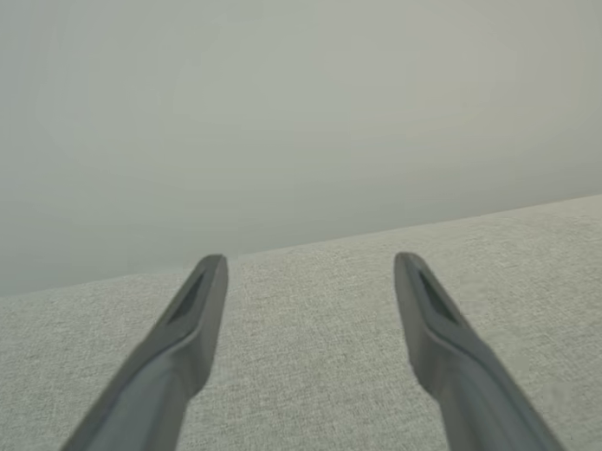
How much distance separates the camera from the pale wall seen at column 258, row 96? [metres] 0.486 metres from the camera.
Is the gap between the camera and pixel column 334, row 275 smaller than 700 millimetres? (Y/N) Y
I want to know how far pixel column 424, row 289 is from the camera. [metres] That's 0.090 metres.
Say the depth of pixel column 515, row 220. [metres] 0.383 metres, roughly.
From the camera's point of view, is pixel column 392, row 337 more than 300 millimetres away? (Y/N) N
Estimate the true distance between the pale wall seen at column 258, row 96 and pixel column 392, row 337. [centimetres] Around 34.0 centimetres, point to point.
